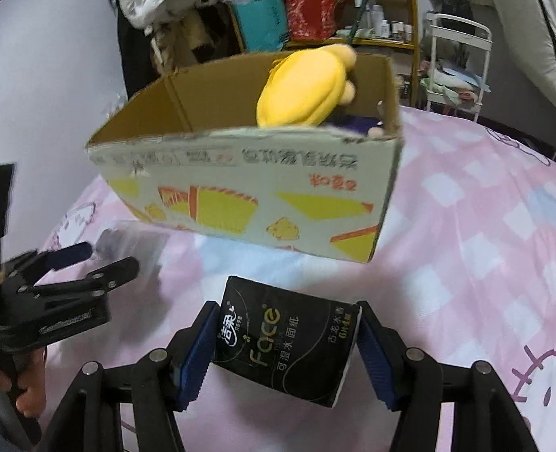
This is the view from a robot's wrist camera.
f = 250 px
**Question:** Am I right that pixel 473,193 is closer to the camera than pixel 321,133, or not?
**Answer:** nope

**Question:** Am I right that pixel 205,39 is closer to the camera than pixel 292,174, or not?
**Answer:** nope

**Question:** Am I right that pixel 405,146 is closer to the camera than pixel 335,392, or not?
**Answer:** nope

